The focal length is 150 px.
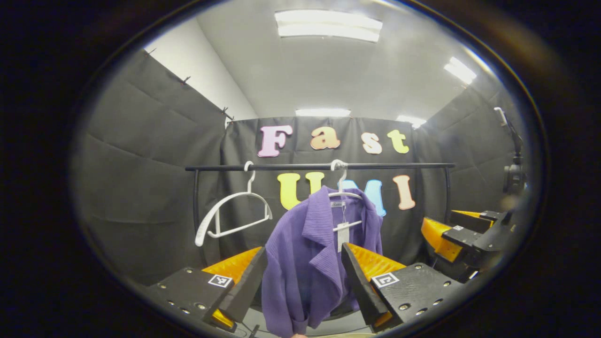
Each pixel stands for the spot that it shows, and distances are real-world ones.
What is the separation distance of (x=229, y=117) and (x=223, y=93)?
701 mm

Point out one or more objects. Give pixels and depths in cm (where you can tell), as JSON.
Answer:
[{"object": "empty white hanger", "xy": [232, 213]}, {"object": "purple jacket", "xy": [305, 263], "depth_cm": 26.5}, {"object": "black rail", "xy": [319, 166], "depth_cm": 40.2}]

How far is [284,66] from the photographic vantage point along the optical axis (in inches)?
69.06

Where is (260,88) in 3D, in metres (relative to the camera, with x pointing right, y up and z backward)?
(-0.708, 1.690, -2.289)

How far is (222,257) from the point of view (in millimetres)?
895

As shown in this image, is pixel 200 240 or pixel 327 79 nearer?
pixel 200 240

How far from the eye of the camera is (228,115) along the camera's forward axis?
142.4 centimetres

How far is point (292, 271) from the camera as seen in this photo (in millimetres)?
235

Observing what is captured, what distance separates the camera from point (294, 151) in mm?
1199

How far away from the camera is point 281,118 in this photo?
53.01 inches

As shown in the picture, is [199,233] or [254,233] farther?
[254,233]

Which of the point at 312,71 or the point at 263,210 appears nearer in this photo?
the point at 263,210

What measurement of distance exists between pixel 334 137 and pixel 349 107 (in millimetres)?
1935

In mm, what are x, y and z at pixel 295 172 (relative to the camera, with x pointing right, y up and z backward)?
(-32, -21, -1104)

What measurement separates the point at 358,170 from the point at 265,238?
2.834 ft

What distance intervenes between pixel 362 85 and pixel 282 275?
8.951 feet

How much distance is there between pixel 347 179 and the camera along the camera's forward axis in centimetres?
102.6

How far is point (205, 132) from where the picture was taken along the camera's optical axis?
1.068 metres
